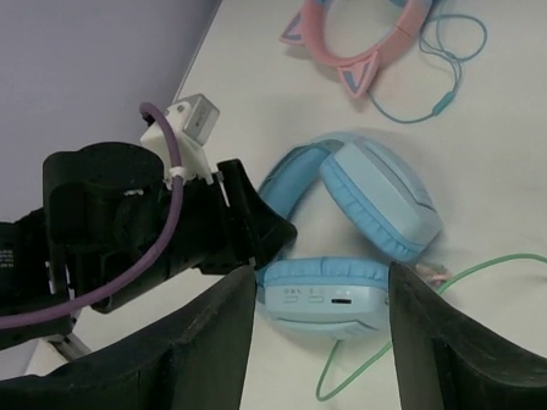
Query: What's the approach distance from the fingertips to the large light-blue headphones located at column 366, row 204 (centimetres)? No need to be exact. Say it as you would aloud.
Result: fifteen centimetres
Query: Need to know: does aligning with the large light-blue headphones located at column 366, row 204 require a leftward move of the jaws?
Result: no
